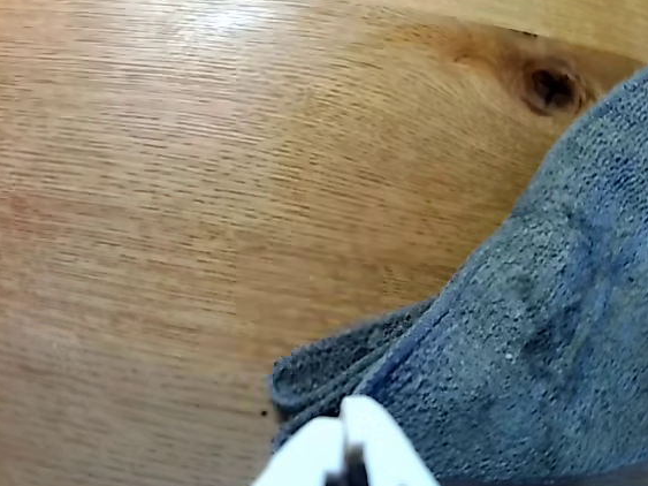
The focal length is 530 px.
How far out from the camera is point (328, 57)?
150mm

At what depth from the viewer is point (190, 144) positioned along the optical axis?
0.142 m

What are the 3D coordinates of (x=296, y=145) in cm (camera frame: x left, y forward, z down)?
(0.8, 14.4, -2.7)

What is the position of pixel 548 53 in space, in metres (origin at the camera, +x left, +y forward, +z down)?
(-0.077, 0.155, -0.063)

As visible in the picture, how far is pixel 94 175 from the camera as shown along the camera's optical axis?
13.9 cm

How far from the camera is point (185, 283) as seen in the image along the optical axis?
0.134 m

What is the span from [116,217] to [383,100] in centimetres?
8.3

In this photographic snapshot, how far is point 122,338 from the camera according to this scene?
0.130 meters

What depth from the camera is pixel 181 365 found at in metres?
0.129

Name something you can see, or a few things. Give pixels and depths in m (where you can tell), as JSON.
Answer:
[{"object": "dark oval knot", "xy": [550, 84], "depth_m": 0.154}, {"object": "grey folded cloth", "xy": [553, 325]}, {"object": "light-brown tabletop", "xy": [149, 198], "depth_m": 0.138}]

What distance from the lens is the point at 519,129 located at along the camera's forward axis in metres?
0.149

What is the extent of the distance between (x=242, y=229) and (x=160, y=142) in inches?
1.39

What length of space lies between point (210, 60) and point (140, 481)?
12.3 cm

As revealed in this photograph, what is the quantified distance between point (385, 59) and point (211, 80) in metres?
0.053

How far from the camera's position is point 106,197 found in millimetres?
138
